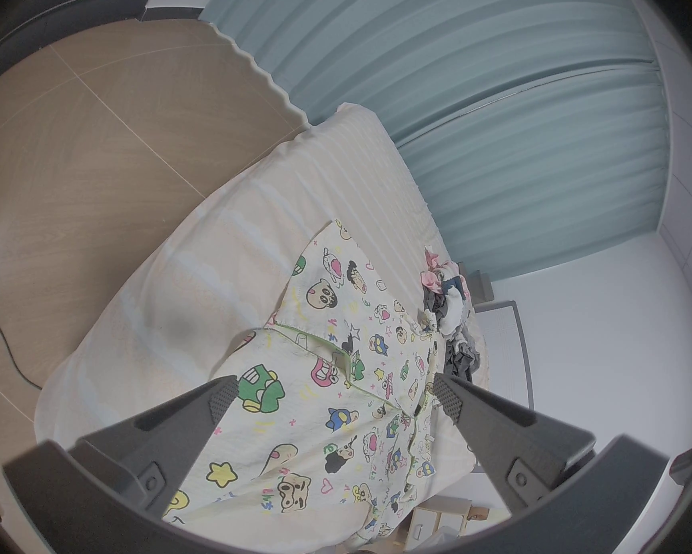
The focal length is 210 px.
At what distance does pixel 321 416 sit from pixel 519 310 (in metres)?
2.213

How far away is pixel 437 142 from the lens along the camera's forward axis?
3.750 feet

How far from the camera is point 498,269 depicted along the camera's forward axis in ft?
6.089

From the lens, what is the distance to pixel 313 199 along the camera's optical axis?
1.105 feet

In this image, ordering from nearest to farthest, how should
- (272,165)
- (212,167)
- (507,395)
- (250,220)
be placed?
(250,220)
(272,165)
(212,167)
(507,395)

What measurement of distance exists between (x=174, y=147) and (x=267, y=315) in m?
0.751

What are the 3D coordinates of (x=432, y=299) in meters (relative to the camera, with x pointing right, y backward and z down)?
(0.293, -0.672, 0.075)

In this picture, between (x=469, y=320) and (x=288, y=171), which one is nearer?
(x=288, y=171)

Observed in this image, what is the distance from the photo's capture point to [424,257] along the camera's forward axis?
0.816 meters

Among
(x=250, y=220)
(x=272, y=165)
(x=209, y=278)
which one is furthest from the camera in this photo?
(x=272, y=165)

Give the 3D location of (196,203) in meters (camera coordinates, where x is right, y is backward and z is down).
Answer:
(-0.480, -0.552, -0.239)

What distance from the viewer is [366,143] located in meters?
0.660

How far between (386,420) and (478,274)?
2.178 meters

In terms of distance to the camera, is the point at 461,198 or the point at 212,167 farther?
the point at 461,198

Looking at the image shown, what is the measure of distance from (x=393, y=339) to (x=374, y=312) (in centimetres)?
8.5

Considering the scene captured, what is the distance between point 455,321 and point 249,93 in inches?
58.12

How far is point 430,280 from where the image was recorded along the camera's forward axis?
70.6cm

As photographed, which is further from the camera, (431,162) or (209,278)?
(431,162)

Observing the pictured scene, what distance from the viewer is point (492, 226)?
1511mm

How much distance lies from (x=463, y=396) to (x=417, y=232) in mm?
824

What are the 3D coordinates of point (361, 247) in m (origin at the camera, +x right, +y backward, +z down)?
(0.032, -0.417, -0.059)

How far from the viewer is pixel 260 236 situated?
0.771 feet

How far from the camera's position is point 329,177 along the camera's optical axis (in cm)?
39.8
